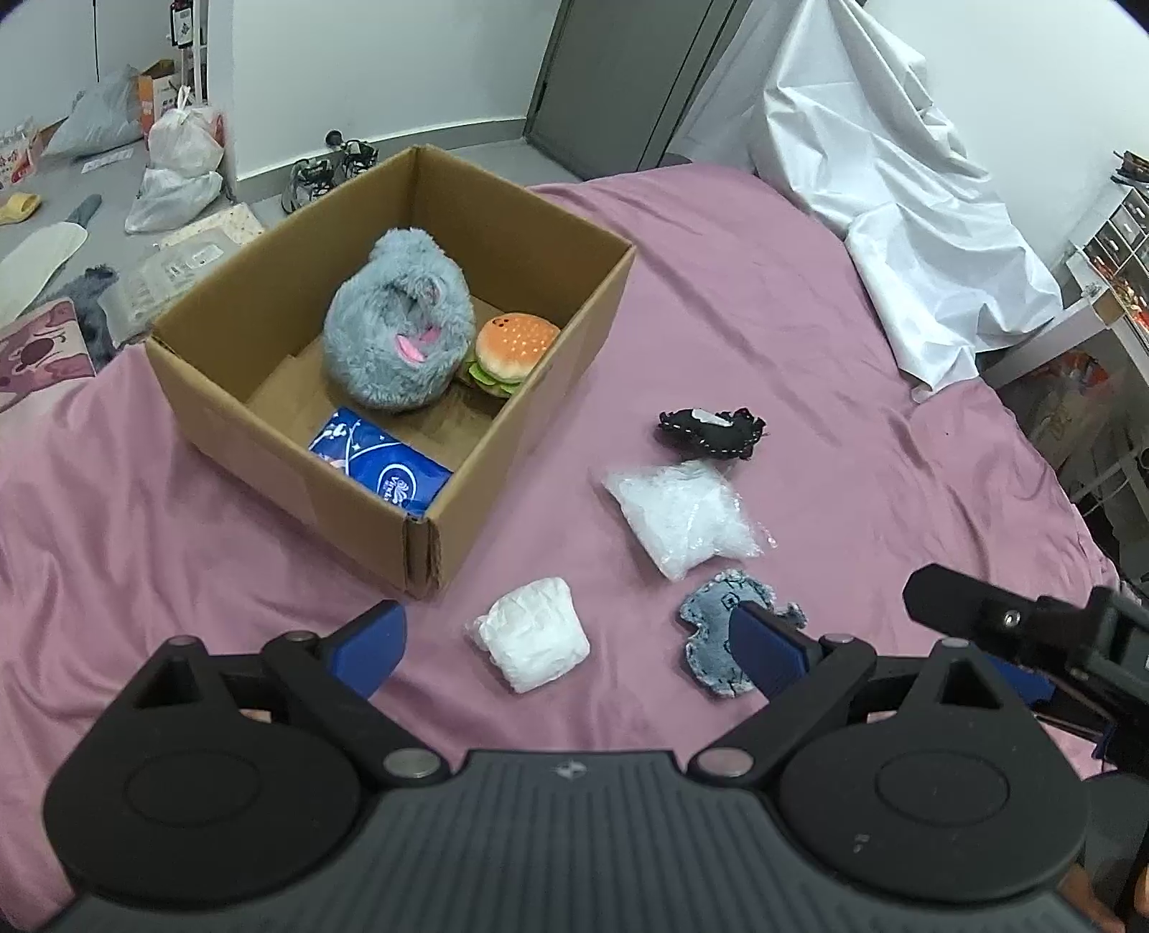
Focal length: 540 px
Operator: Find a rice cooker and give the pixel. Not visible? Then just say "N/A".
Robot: N/A
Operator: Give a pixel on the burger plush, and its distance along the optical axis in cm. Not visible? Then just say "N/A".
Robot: (510, 352), 27.3 cm
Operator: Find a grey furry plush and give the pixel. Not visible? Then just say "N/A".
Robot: (399, 331)
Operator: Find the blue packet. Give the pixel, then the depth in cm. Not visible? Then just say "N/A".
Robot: (381, 471), 23.4 cm
